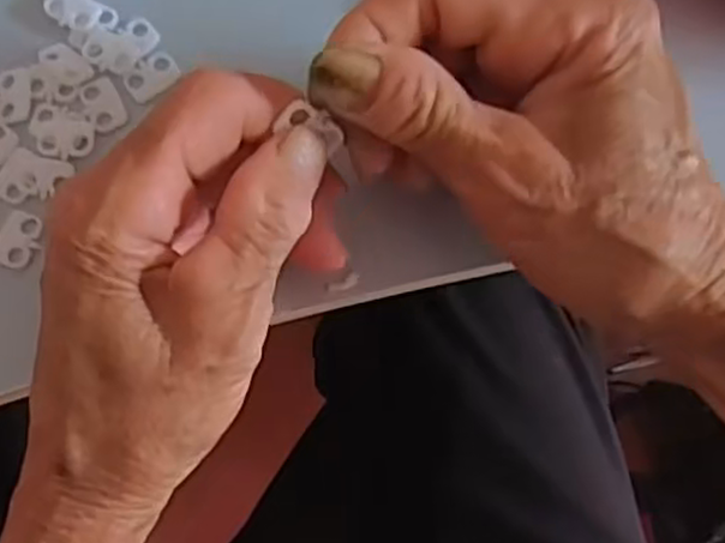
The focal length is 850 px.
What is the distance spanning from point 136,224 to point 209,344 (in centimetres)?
3.3

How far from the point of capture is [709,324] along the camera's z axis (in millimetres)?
221

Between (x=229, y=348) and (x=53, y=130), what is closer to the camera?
(x=229, y=348)

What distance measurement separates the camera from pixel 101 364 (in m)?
0.19

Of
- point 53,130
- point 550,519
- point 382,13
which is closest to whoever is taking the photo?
point 382,13

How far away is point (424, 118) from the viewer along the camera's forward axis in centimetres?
20.8

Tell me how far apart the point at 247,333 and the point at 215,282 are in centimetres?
1.4

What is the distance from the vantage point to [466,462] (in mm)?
407

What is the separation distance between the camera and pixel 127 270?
0.20m

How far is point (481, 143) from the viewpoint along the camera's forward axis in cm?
20.9

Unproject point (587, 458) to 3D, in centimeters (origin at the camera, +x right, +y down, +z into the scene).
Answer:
(10.7, 9.1, 42.5)

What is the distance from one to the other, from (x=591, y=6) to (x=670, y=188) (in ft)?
0.15

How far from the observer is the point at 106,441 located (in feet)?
0.65

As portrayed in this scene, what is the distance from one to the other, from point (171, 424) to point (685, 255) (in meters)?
0.13

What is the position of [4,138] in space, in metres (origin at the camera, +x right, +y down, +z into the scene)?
(-0.115, -0.043, 0.262)

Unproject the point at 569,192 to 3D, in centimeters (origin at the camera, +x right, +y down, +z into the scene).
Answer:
(4.7, -1.8, 20.9)

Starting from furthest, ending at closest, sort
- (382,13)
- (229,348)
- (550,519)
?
1. (550,519)
2. (382,13)
3. (229,348)

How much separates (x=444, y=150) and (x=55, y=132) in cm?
12.9

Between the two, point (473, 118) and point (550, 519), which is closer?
point (473, 118)

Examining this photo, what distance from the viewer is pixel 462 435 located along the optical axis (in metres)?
0.41

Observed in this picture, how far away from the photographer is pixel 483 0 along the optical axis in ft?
0.70
